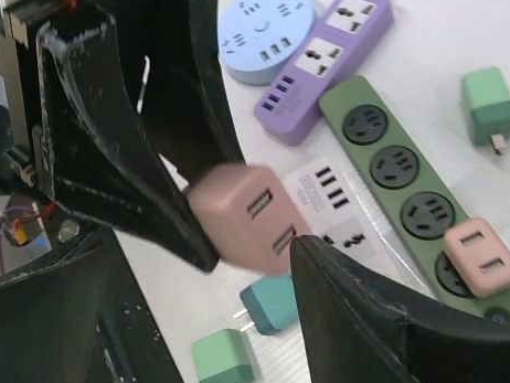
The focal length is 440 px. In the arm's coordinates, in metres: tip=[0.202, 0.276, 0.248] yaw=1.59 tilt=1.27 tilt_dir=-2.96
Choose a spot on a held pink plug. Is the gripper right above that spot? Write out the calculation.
Held pink plug: at (244, 214)
Where the gripper would land: (226, 250)
Error right in the picture ≈ 0.012 m
Error up in the picture ≈ 0.010 m
Picture right, in the arm's axes = (cos(yaw), sin(yaw)) = (cos(1.59), sin(1.59)) = (-0.019, 1.000)
Picture up, in the arm's axes = (-sin(yaw), cos(yaw)) = (-1.000, -0.019)
Move = error right × picture right + error up × picture up = 0.012 × (-0.019, 1.000) + 0.010 × (-1.000, -0.019) = (-0.010, 0.012) m
New position = tip + move = (0.202, 0.276) + (-0.010, 0.012) = (0.192, 0.288) m
Length of the move = √((-0.010)² + 0.012²) = 0.016 m
Lined up (within 0.02 m)? 0.016 < 0.02, so yes
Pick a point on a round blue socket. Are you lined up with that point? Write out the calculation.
Round blue socket: at (266, 22)
Where the gripper would land: (226, 250)
Error right in the picture ≈ -0.043 m, ignoring height (the point only appears right of the landing spot because of the viewpoint)
Error up in the picture ≈ 0.274 m
Picture right, in the arm's axes = (cos(yaw), sin(yaw)) = (cos(1.59), sin(1.59)) = (-0.019, 1.000)
Picture up, in the arm's axes = (-sin(yaw), cos(yaw)) = (-1.000, -0.019)
Move = error right × picture right + error up × picture up = -0.043 × (-0.019, 1.000) + 0.274 × (-1.000, -0.019) = (-0.273, -0.048) m
New position = tip + move = (0.202, 0.276) + (-0.273, -0.048) = (-0.071, 0.228) m
Length of the move = √((-0.273)² + (-0.048)²) = 0.277 m
Lined up (within 0.02 m)? 0.277 ≥ 0.02, so no
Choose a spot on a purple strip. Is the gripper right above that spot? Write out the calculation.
Purple strip: at (330, 49)
Where the gripper would land: (226, 250)
Error right in the picture ≈ 0.017 m
Error up in the picture ≈ 0.220 m
Picture right, in the arm's axes = (cos(yaw), sin(yaw)) = (cos(1.59), sin(1.59)) = (-0.019, 1.000)
Picture up, in the arm's axes = (-sin(yaw), cos(yaw)) = (-1.000, -0.019)
Move = error right × picture right + error up × picture up = 0.017 × (-0.019, 1.000) + 0.220 × (-1.000, -0.019) = (-0.220, 0.013) m
New position = tip + move = (0.202, 0.276) + (-0.220, 0.013) = (-0.018, 0.289) m
Length of the move = √((-0.220)² + 0.013²) = 0.220 m
Lined up (within 0.02 m)? 0.220 ≥ 0.02, so no
